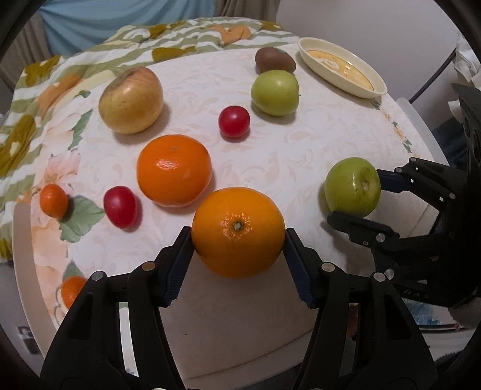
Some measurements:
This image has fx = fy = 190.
Reading the picture like a line of English text, which of the smaller green apple at (351, 184) or the orange at (237, 225) would you reach last?
the smaller green apple

In a camera coordinate system whose z axis points into the scene, would the orange at (237, 225) sit at a lower z than the brown kiwi at (269, 58)?
yes

If someone at the camera is told to take the rightmost of the two, which do they pick, the smaller green apple at (351, 184) or the orange at (237, 225)?
the smaller green apple

